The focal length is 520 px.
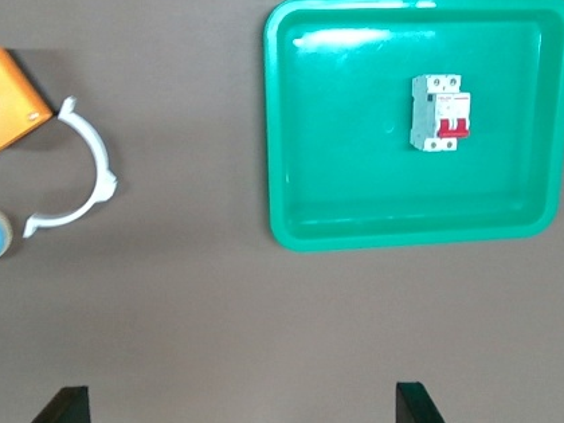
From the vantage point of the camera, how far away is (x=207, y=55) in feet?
1.743

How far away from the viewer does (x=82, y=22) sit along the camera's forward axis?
508 millimetres

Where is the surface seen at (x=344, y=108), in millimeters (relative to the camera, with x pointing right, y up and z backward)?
(68, 112, -563)

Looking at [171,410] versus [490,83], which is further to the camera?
[171,410]

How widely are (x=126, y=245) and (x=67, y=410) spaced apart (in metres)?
0.455

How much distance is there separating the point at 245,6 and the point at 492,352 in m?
0.517

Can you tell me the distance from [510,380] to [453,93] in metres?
0.402

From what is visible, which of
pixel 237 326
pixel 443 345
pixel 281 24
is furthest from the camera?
pixel 443 345

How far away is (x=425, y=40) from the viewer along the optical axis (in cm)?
55.5

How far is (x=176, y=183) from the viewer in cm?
56.2

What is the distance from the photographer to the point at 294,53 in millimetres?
541

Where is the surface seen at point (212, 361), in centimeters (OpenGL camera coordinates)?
(-8.3, -18.0, -62.4)

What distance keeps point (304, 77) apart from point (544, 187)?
302mm

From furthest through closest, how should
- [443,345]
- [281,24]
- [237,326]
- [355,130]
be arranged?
[443,345]
[237,326]
[355,130]
[281,24]

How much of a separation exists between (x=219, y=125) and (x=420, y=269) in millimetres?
292

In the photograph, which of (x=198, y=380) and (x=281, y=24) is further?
(x=198, y=380)

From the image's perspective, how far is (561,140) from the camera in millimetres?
572

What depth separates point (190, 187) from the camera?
0.565m

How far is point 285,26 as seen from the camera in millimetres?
519

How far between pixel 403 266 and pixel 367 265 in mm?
45

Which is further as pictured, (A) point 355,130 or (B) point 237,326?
(B) point 237,326

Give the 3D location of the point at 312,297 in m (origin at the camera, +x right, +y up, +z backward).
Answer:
(0.036, -0.101, -0.617)

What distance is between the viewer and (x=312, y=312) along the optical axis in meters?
0.622
